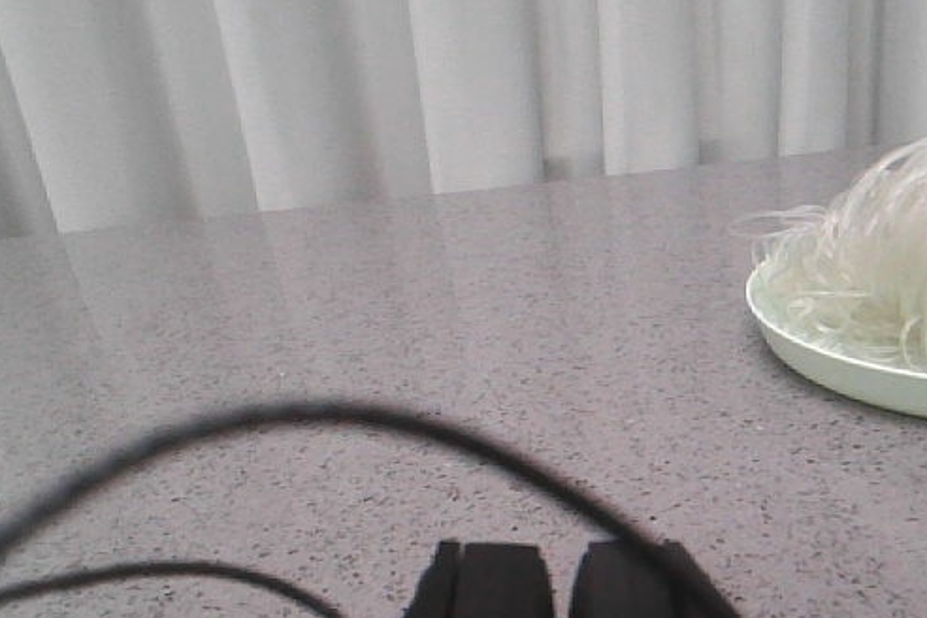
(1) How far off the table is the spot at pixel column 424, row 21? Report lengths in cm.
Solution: 11.8
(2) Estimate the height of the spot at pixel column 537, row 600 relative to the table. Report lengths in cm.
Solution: 8.8
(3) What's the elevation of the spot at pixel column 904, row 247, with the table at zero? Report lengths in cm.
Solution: 4.8
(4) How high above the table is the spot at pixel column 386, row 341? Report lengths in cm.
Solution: 0.0
